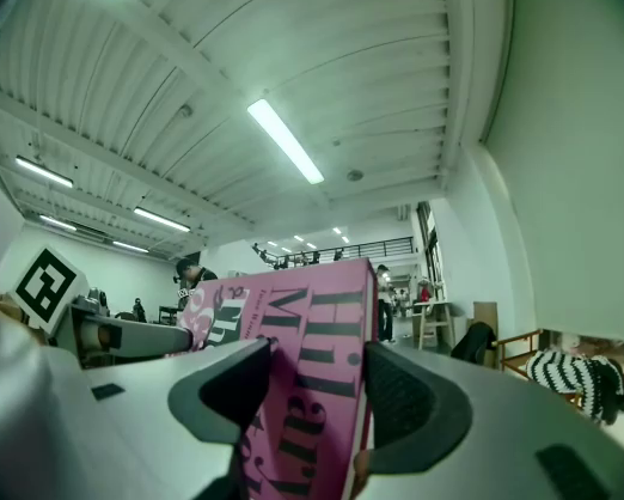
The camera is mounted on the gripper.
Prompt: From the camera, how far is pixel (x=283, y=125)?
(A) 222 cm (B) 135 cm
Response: (B)

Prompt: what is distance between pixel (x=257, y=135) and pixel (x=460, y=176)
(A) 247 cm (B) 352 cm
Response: (A)

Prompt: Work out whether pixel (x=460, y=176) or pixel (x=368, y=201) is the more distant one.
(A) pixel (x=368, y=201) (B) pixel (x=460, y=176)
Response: (A)

